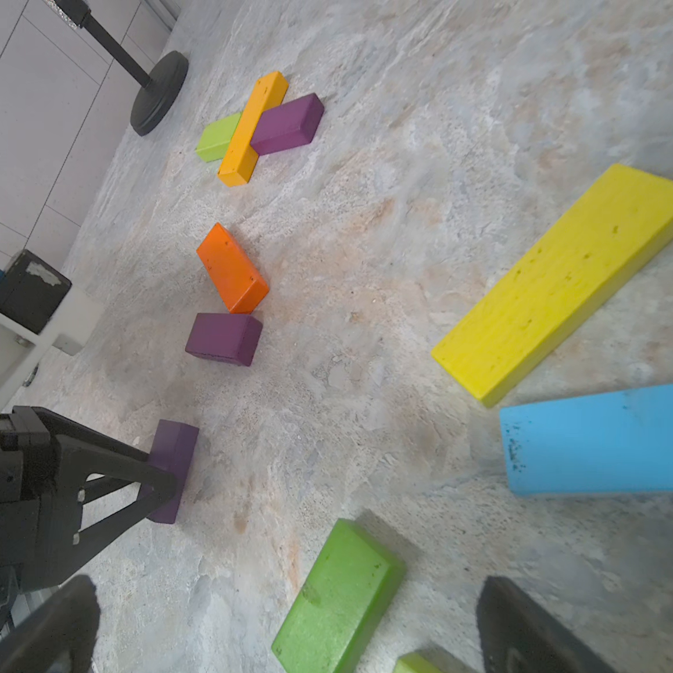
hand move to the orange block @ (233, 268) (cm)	4.2 left, 2.2 up and 22.0 forward
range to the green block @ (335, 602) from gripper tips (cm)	7.7
